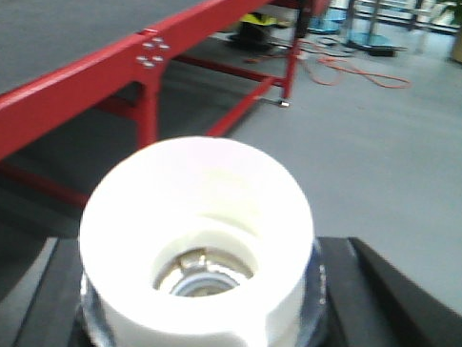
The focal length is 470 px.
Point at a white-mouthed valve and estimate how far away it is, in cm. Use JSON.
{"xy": [197, 238], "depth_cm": 12.3}
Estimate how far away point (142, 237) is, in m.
0.112
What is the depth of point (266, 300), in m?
0.087
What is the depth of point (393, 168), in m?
2.054
